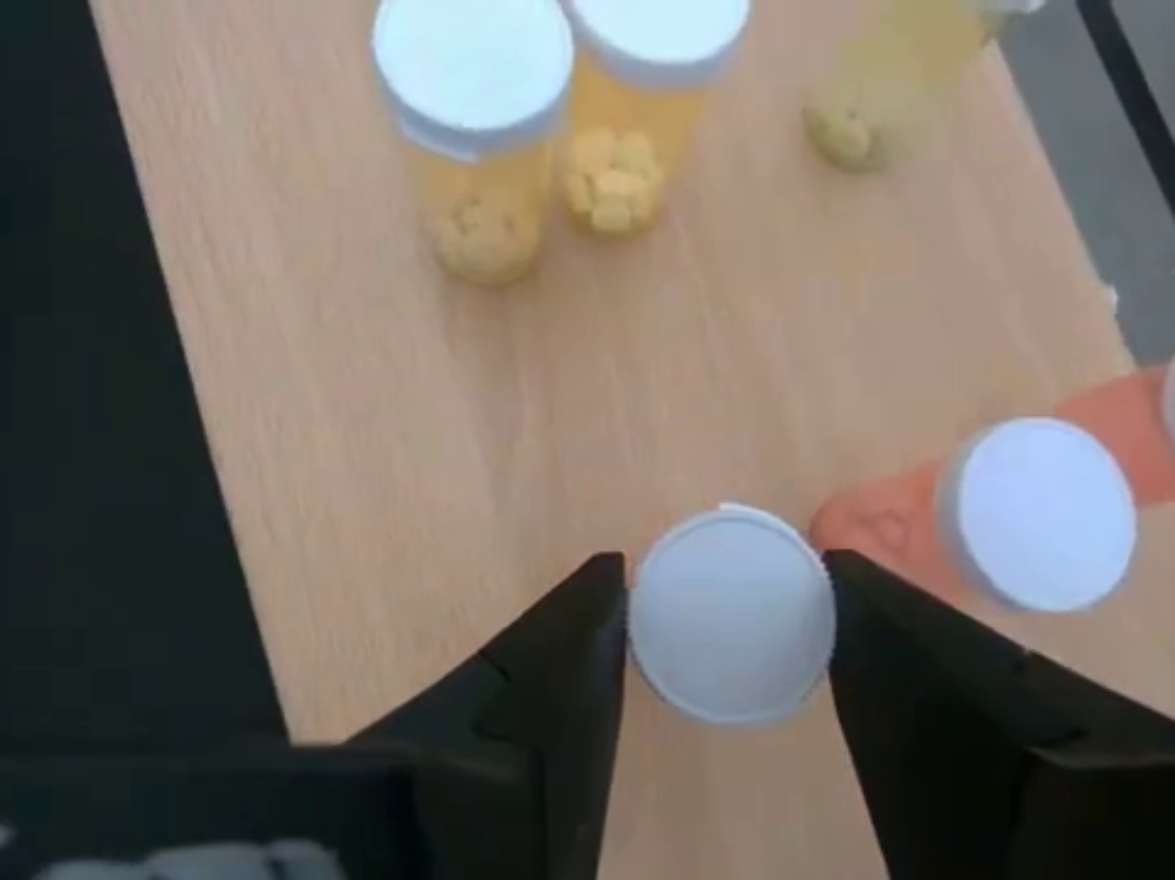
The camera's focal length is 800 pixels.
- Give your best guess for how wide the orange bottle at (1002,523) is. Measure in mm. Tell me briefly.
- Somewhere near 21mm.
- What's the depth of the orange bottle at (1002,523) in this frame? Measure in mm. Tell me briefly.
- 105mm, roughly.
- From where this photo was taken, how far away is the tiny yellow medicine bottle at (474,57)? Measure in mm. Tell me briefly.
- 106mm, roughly.
